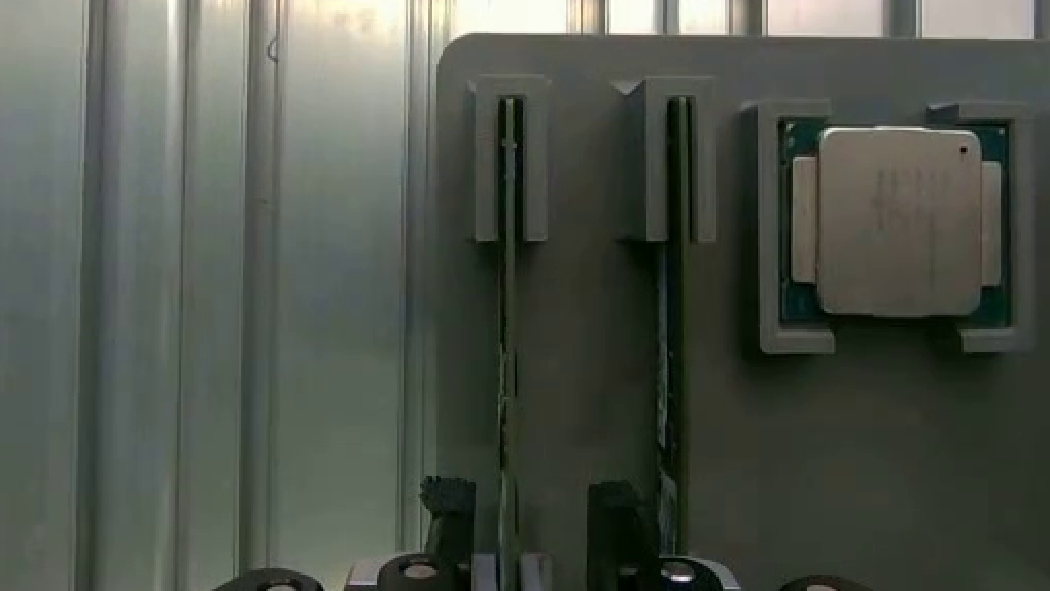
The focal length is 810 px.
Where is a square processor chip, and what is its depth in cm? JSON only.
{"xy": [896, 221], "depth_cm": 18.2}
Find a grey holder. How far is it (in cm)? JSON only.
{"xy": [867, 526], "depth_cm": 19.3}
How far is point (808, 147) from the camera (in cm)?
18.5
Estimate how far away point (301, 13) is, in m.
0.201
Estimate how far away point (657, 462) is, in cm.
18.6
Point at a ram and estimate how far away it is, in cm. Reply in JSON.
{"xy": [511, 318], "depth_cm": 17.3}
